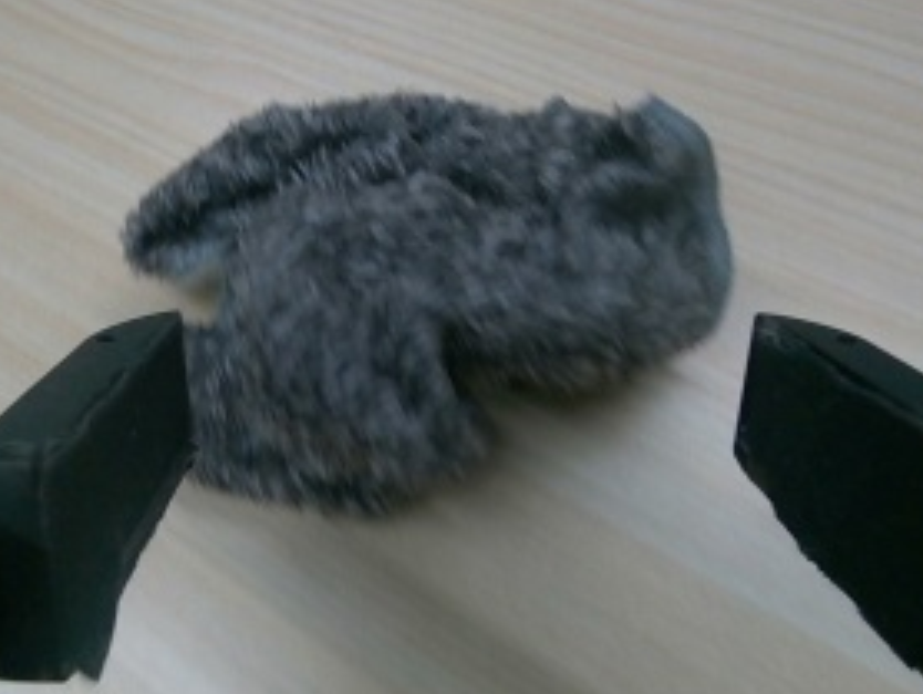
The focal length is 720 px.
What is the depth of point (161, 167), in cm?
22.3
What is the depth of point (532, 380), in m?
0.156
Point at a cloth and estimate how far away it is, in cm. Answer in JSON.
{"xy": [439, 287], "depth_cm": 14.9}
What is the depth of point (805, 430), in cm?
8.4
